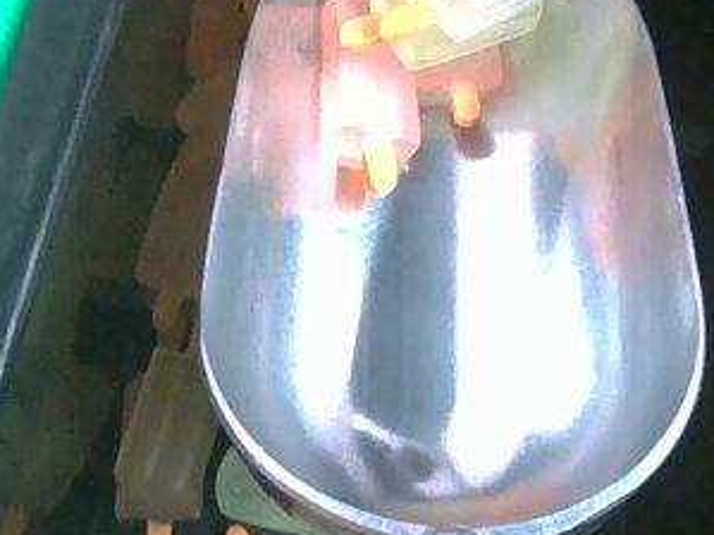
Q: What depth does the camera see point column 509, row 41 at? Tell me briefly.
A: The z-distance from the camera to point column 509, row 41 is 15.1 cm.
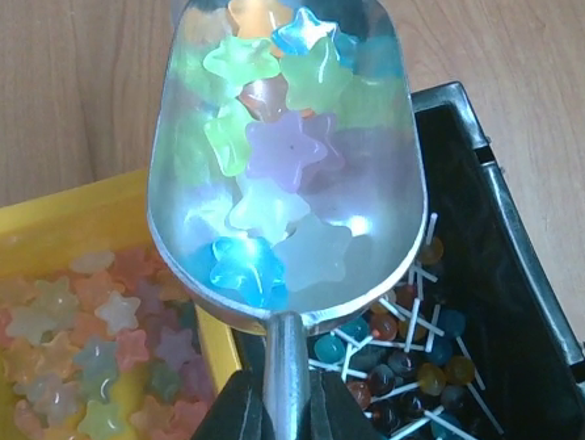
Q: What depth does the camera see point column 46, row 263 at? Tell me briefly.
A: The z-distance from the camera to point column 46, row 263 is 24.0 cm.
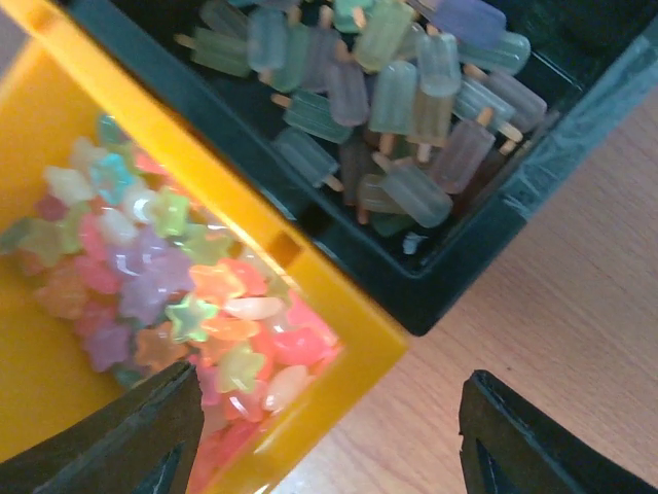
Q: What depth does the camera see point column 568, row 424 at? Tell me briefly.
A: The z-distance from the camera to point column 568, row 424 is 15.1 cm.
